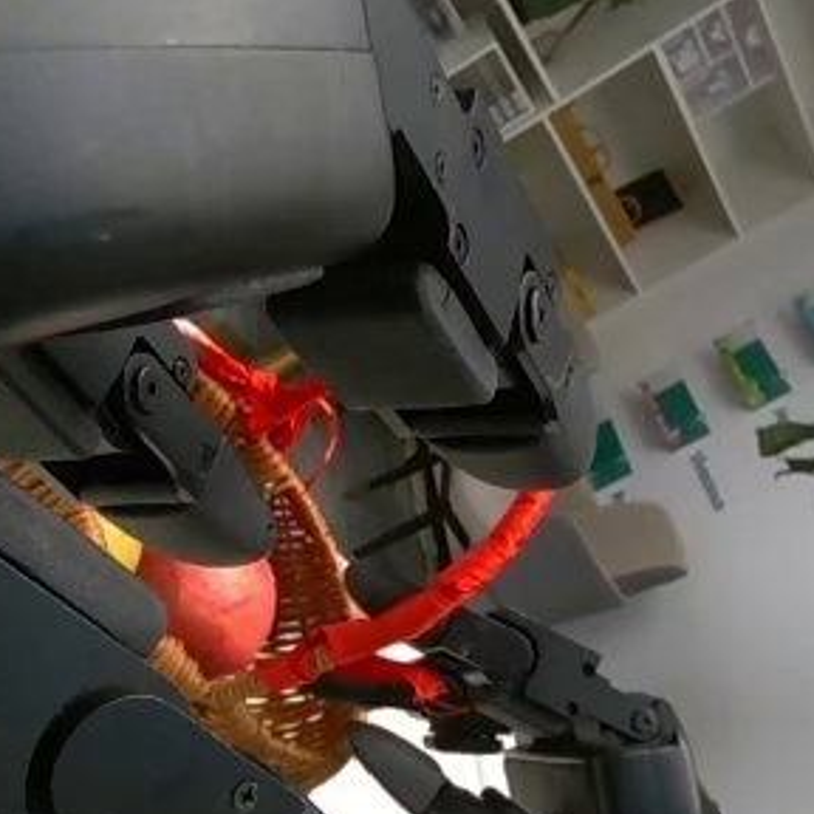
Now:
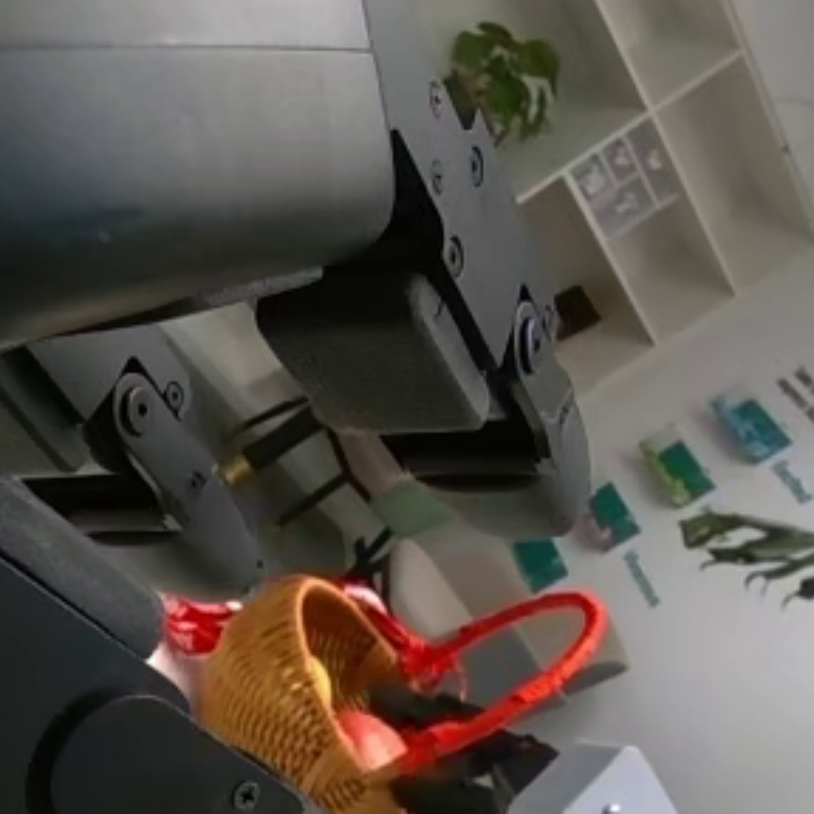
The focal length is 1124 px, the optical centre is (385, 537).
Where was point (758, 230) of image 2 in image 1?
out of view
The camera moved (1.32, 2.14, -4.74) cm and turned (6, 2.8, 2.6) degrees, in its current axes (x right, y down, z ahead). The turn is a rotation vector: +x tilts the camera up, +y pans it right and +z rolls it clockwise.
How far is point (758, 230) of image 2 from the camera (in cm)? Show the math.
Same point in image 1: out of view, so can't triangulate
Depth by eye: about 409.0 cm
